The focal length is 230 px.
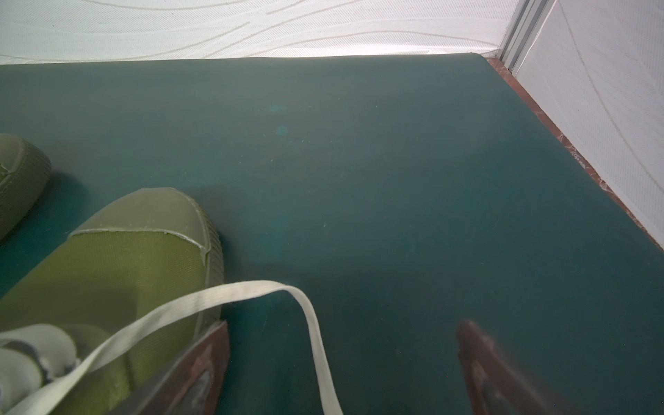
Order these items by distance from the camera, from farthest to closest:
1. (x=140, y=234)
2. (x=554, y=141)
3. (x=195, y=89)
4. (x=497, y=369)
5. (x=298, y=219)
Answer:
(x=195, y=89) → (x=554, y=141) → (x=298, y=219) → (x=140, y=234) → (x=497, y=369)

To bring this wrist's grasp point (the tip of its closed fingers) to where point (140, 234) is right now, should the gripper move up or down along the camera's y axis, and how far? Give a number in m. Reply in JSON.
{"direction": "up", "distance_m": 0.034}

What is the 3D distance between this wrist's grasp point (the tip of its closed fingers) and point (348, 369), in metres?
0.062

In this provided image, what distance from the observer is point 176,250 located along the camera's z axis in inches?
5.37

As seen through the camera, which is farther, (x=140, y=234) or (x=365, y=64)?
(x=365, y=64)

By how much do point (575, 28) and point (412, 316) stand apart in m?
0.395

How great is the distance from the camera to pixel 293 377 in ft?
0.450

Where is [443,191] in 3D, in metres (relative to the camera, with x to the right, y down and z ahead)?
(0.104, -0.012, 0.224)

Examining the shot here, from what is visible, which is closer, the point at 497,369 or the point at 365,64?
the point at 497,369

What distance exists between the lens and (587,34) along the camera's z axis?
0.278 metres

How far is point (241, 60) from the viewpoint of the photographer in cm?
38.8

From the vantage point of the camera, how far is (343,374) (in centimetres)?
13.9

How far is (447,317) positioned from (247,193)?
7.40 inches

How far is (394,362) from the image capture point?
143 mm

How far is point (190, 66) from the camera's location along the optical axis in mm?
379

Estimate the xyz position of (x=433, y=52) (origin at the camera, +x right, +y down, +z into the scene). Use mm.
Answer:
(168, -243, 398)

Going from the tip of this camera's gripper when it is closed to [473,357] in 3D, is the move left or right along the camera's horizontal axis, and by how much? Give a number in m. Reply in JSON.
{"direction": "right", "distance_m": 0.049}

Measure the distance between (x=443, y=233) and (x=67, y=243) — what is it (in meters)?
0.255

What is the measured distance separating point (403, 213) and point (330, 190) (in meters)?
0.070

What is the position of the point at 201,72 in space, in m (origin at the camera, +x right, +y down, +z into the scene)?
(-0.211, -0.194, 0.365)

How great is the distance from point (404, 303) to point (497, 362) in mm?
95

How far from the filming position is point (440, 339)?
5.92 inches

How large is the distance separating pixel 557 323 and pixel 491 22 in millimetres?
414

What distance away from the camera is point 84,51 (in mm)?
393

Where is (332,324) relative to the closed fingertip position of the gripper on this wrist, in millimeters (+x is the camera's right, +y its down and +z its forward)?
(-2, 24, 59)

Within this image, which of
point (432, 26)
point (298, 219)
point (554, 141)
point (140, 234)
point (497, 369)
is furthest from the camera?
point (432, 26)

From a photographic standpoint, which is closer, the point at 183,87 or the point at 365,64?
the point at 183,87
